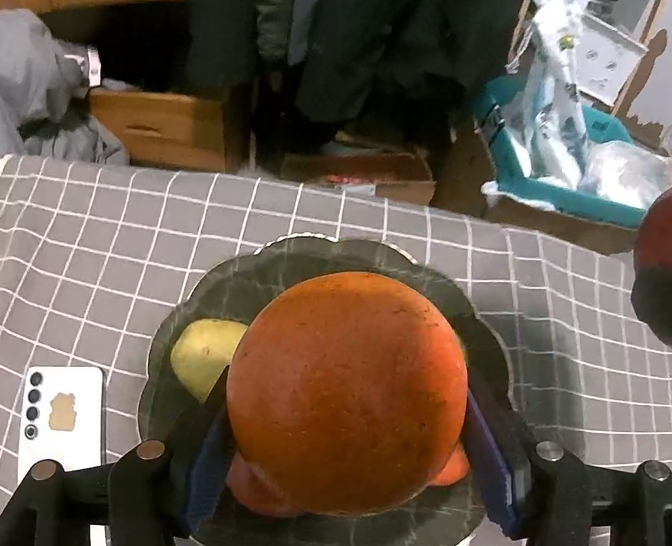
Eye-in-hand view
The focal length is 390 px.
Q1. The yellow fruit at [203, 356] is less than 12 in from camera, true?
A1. Yes.

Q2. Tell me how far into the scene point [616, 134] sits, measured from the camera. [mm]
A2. Approx. 621 mm.

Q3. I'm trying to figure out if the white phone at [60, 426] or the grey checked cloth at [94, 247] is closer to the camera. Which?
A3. The white phone.

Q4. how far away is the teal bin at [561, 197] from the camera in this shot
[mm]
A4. Approx. 479 mm.

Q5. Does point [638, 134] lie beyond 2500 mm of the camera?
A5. No.

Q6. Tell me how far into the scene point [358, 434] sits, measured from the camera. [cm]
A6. Approx. 7.6 cm.

